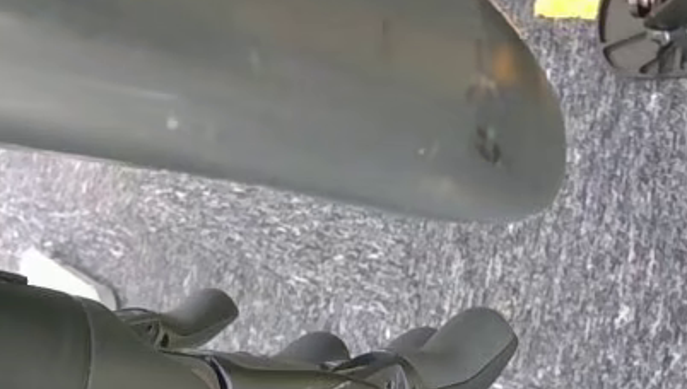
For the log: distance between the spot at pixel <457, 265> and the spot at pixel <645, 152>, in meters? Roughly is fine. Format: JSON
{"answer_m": 0.21}
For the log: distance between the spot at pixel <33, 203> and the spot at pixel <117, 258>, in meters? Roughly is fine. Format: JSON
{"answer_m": 0.32}
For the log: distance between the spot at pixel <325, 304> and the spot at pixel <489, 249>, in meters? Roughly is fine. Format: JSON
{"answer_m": 0.22}
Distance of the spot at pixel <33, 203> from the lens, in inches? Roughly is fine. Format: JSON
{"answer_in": 54}
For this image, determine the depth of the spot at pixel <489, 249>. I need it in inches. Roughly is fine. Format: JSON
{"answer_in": 28}
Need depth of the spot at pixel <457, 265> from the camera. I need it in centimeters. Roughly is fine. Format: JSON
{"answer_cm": 74}
